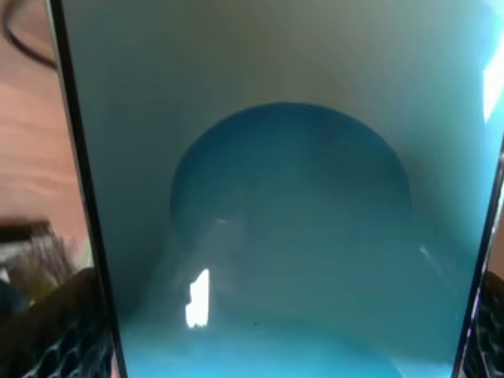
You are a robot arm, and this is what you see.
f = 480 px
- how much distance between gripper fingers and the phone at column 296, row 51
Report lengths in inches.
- 2 in.
